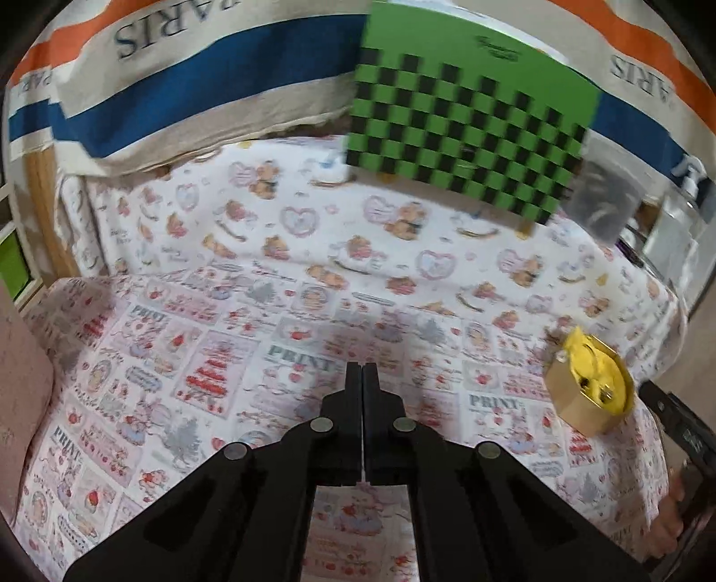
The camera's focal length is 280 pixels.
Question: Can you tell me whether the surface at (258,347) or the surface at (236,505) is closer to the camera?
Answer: The surface at (236,505).

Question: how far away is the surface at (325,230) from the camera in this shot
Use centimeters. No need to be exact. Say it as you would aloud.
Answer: Twenty-five centimetres.

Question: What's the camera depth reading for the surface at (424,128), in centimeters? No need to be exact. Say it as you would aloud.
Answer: Sixteen centimetres.

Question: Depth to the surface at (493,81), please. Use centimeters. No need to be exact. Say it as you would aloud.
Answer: Twelve centimetres.

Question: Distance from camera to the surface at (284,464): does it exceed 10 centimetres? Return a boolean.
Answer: False

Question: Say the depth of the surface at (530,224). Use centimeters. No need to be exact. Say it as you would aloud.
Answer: Twenty-one centimetres.

